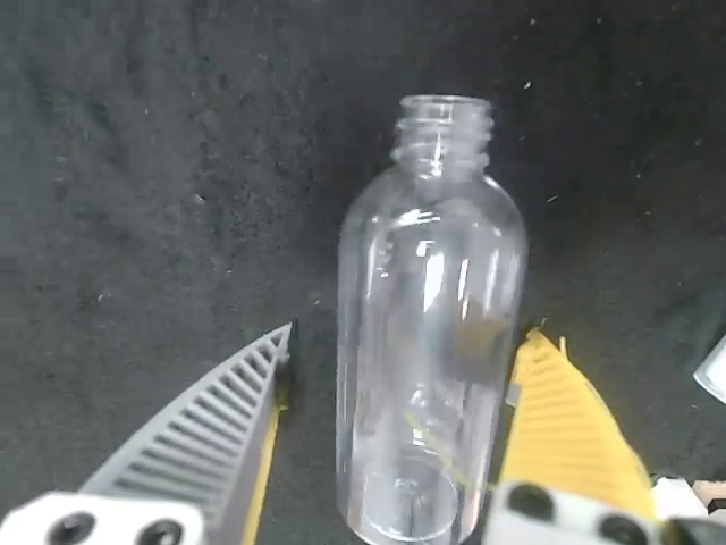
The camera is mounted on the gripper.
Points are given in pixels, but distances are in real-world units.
Between the point at (x=655, y=159) and the point at (x=673, y=367), the distance is 69 mm.
Between the point at (x=429, y=57) and the point at (x=563, y=453), the distance is 100 mm.
Between the point at (x=313, y=207) and the point at (x=262, y=73), the distance is 38 mm.
Of the point at (x=563, y=453) and the point at (x=262, y=73), the more distant from the viewpoint is the point at (x=262, y=73).
The z-distance from the camera to the point at (x=406, y=84) is 137 mm.
Looking through the camera, the point at (x=313, y=207) is about 151 mm away.
